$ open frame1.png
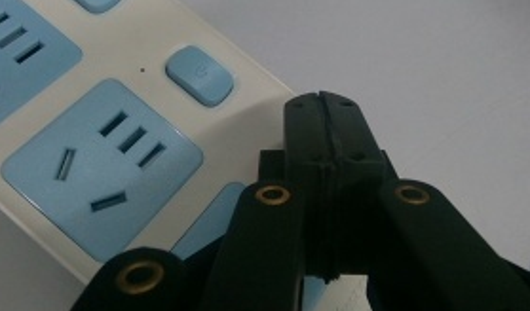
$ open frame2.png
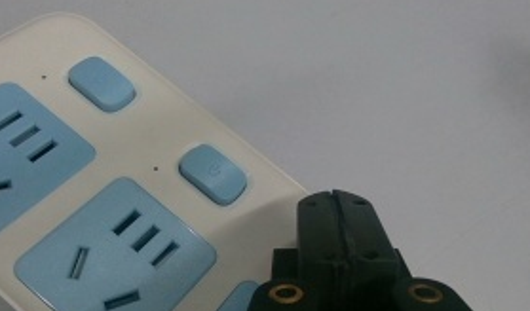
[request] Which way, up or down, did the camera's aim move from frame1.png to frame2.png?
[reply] Up.
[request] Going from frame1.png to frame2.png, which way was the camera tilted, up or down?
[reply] Up.
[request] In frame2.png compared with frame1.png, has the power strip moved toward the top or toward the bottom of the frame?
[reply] Toward the bottom.
